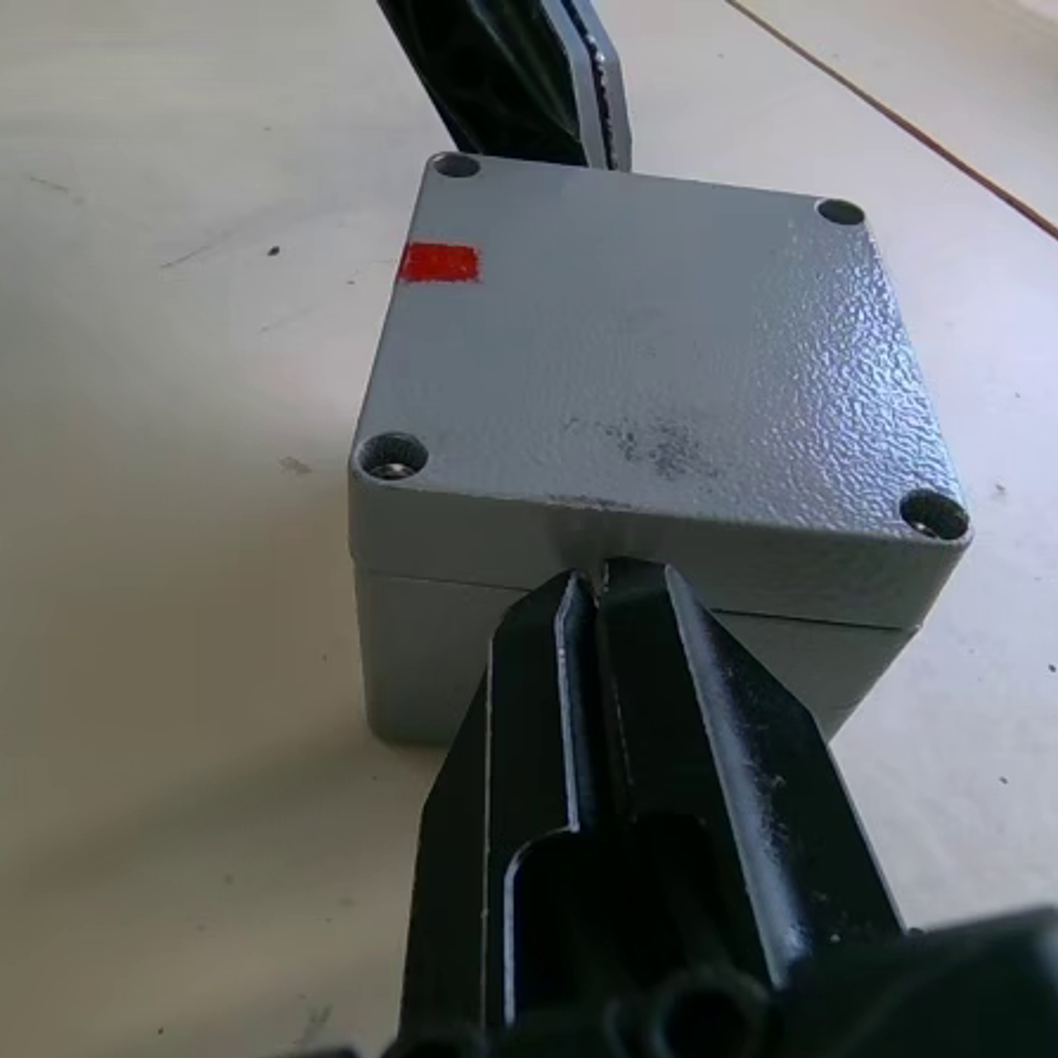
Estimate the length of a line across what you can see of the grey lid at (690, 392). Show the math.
Real size ≈ 6.7 cm
Endpoints: (377, 359), (934, 419)
Size in the image = √((934 − 377)² + (419 − 359)²) = 560 px
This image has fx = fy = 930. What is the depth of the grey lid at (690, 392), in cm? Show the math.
Depth = focal length × real size ÷ size in the image = 930 × 6.7 ÷ 560 = 11.1 cm
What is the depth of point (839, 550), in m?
0.099
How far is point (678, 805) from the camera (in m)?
0.063
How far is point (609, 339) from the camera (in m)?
0.117
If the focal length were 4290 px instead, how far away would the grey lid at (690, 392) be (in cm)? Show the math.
Depth = focal length × real size ÷ size in the image = 4290 × 6.7 ÷ 560 = 51.3 cm
